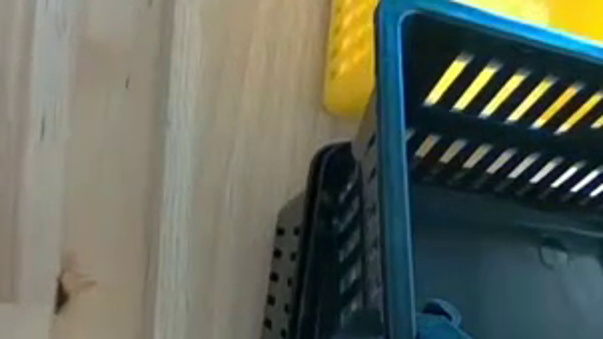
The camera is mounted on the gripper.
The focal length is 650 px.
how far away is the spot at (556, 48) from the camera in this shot The spot at (556, 48) sits about 13.7 cm away.
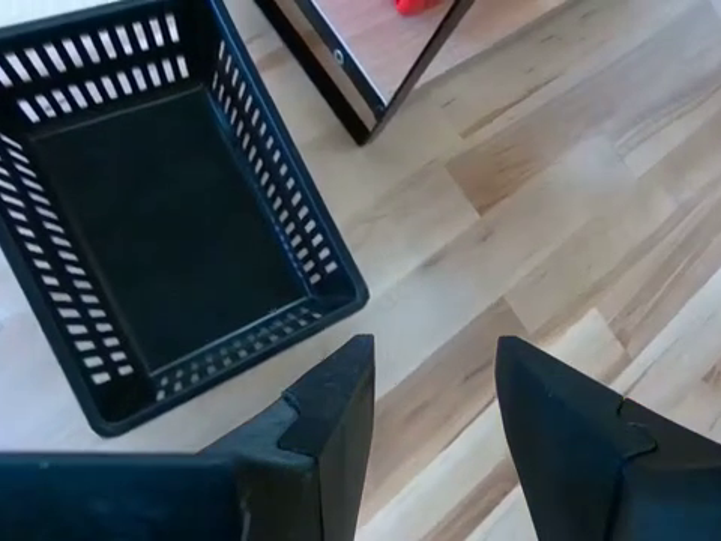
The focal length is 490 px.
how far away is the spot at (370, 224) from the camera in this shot The spot at (370, 224) sits about 27.0 cm away.
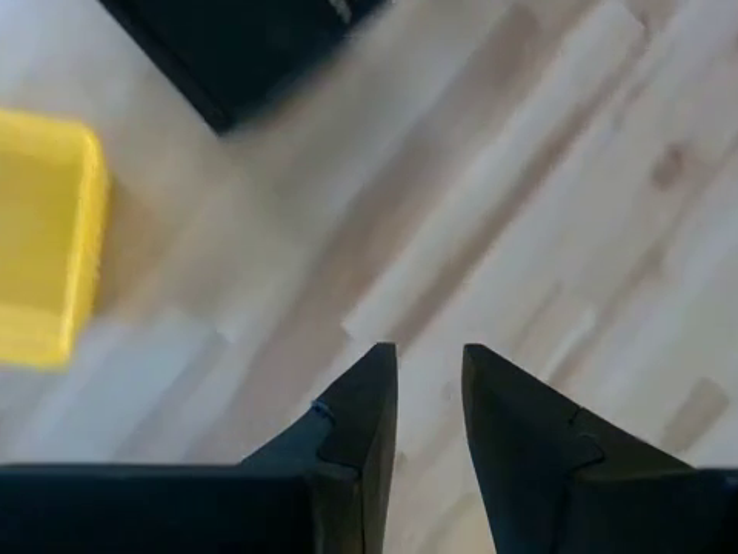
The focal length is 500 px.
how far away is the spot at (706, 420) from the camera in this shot The spot at (706, 420) sits about 34.5 cm away.
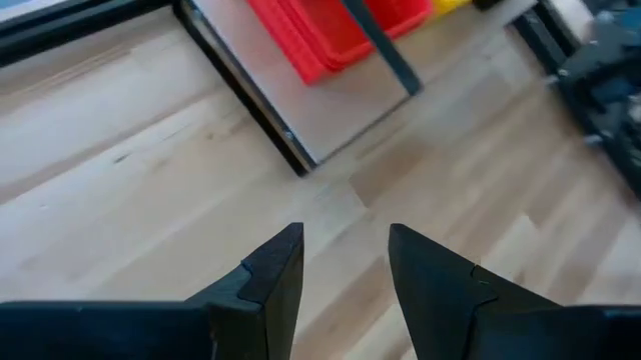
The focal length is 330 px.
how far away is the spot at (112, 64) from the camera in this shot The spot at (112, 64) sits about 28.0 cm away.
